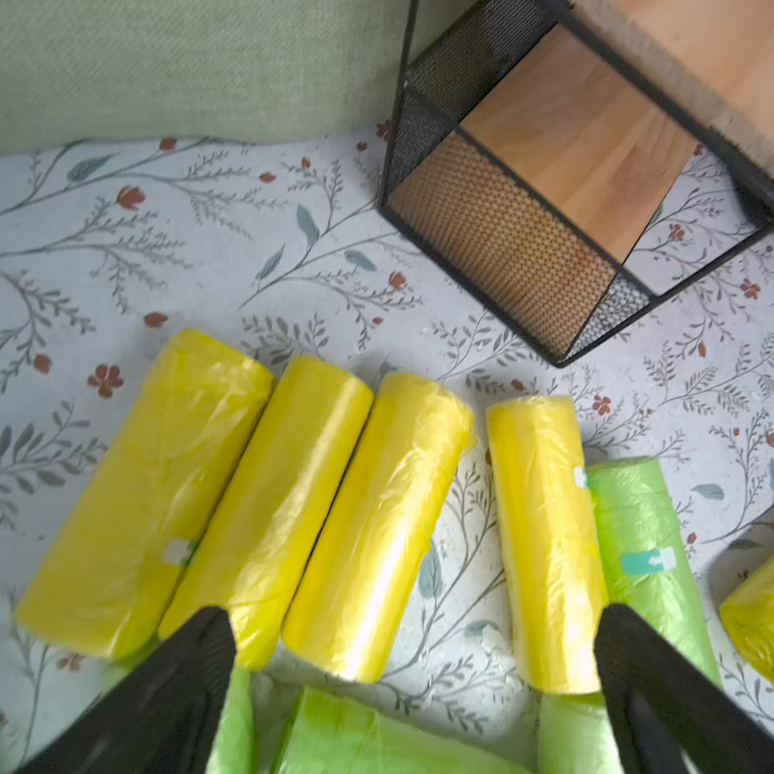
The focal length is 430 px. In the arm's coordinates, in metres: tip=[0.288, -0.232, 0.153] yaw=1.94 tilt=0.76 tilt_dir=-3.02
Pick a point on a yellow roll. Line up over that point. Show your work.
Yellow roll: at (96, 598)
Spot straight below the gripper: (373, 566)
Error right in the picture ≈ -0.109 m
Error up in the picture ≈ -0.008 m
Picture right, in the arm's axes = (cos(yaw), sin(yaw)) = (cos(1.94), sin(1.94)) = (-0.361, 0.933)
Picture up, in the arm's axes = (-sin(yaw), cos(yaw)) = (-0.933, -0.361)
Move = error right × picture right + error up × picture up = -0.109 × (-0.361, 0.933) + (-0.008) × (-0.933, -0.361) = (0.047, -0.099) m
Target = tip + move = (0.288, -0.232) + (0.047, -0.099) = (0.335, -0.331) m
Length of the move = √(0.047² + (-0.099)²) = 0.110 m
Already lined up (within 0.02 m)? 0.110 ≥ 0.02, so no
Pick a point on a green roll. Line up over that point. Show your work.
Green roll: at (337, 740)
Spot straight below the gripper: (373, 566)
Error right in the picture ≈ -0.012 m
Error up in the picture ≈ -0.065 m
Picture right, in the arm's axes = (cos(yaw), sin(yaw)) = (cos(1.94), sin(1.94)) = (-0.361, 0.933)
Picture up, in the arm's axes = (-sin(yaw), cos(yaw)) = (-0.933, -0.361)
Move = error right × picture right + error up × picture up = -0.012 × (-0.361, 0.933) + (-0.065) × (-0.933, -0.361) = (0.065, 0.012) m
Target = tip + move = (0.288, -0.232) + (0.065, 0.012) = (0.353, -0.220) m
Length of the move = √(0.065² + 0.012²) = 0.066 m
Already lined up (within 0.02 m)? 0.066 ≥ 0.02, so no
